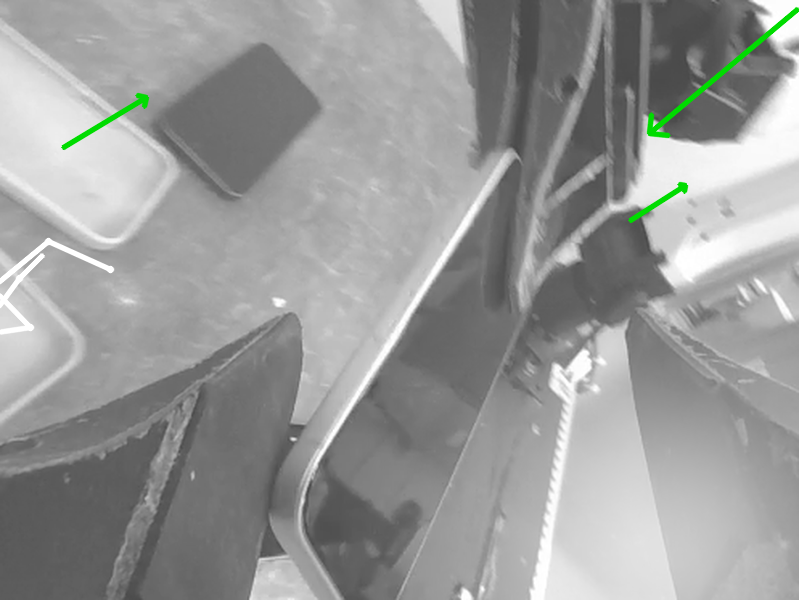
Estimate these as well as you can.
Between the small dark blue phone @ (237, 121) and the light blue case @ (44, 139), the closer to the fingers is the light blue case.
